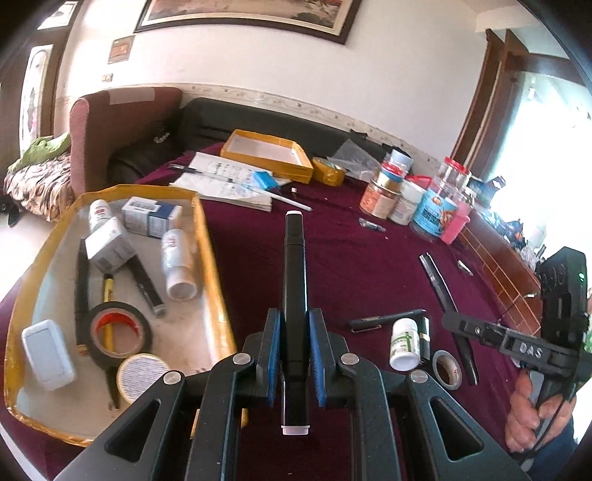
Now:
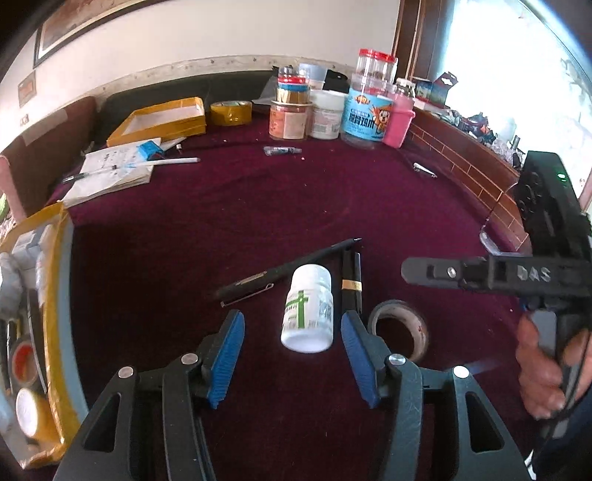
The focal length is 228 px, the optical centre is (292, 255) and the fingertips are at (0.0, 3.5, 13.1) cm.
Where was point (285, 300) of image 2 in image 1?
[390, 337]
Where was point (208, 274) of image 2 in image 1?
[334, 307]
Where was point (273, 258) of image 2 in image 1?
[376, 309]
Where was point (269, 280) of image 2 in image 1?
[379, 322]
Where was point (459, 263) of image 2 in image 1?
[483, 326]
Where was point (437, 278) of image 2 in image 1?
[466, 332]
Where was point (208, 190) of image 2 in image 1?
[321, 240]
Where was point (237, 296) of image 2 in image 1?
[361, 327]
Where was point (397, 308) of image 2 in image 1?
[445, 356]
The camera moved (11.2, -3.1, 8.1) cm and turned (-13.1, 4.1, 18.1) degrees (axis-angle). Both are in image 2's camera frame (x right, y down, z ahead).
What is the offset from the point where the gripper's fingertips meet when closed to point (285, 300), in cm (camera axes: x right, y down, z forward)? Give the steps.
In image 1: (390, 337)
Lens distortion: too large to triangulate
Depth by eye ≈ 17.9 cm
Right of the camera = (x − centre x) × depth ÷ focal length = (285 − 292) × 17.9 ÷ 228 = -0.5 cm
Down from the camera = (y − centre y) × depth ÷ focal length = (300 − 255) × 17.9 ÷ 228 = 3.5 cm
Offset = (right, down, depth) − fingertips = (-0.5, 3.5, 17.9) − (0.0, 3.5, 13.1) = (-0.5, 0.0, 4.8) cm
Between the fingers? no
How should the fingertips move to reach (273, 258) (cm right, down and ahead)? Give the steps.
In image 1: (376, 309)
Lens distortion: too large to triangulate
Depth by eye ≈ 20.8 cm
Right of the camera = (x − centre x) × depth ÷ focal length = (273 − 292) × 20.8 ÷ 228 = -1.7 cm
Down from the camera = (y − centre y) × depth ÷ focal length = (258 − 255) × 20.8 ÷ 228 = 0.3 cm
Offset = (right, down, depth) − fingertips = (-1.7, 0.3, 20.8) − (0.0, 3.5, 13.1) = (-1.7, -3.2, 7.7) cm
Between the fingers? no
